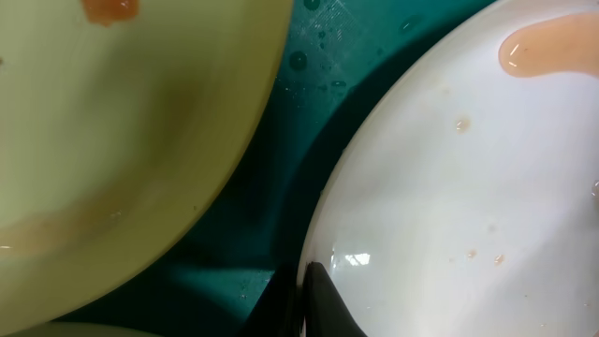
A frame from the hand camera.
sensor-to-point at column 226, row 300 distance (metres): 0.102
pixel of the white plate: column 449, row 206
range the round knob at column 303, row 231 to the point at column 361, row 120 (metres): No round knob visible.
